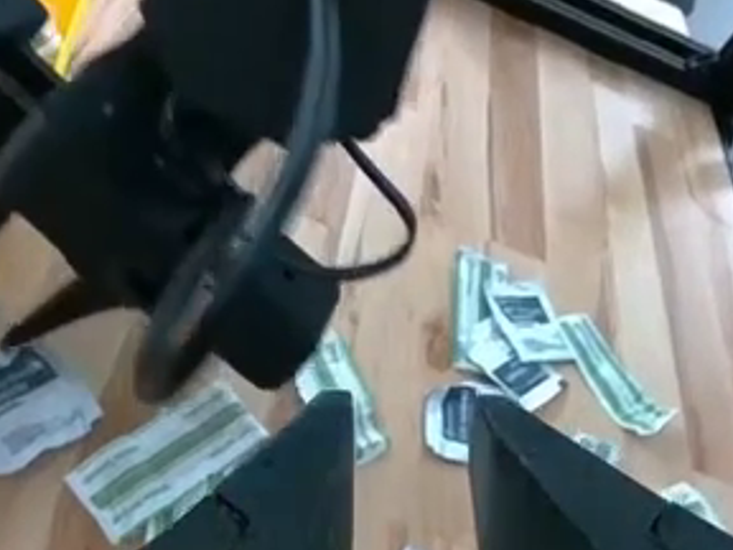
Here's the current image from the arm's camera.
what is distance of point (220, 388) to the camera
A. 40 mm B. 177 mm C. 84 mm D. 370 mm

D. 370 mm

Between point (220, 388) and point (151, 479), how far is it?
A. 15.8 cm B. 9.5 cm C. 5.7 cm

C. 5.7 cm

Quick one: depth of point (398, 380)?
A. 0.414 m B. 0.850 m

A. 0.414 m

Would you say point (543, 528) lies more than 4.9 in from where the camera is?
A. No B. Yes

A. No

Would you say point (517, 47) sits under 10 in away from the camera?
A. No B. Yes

A. No

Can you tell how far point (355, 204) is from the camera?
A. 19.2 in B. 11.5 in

A. 19.2 in

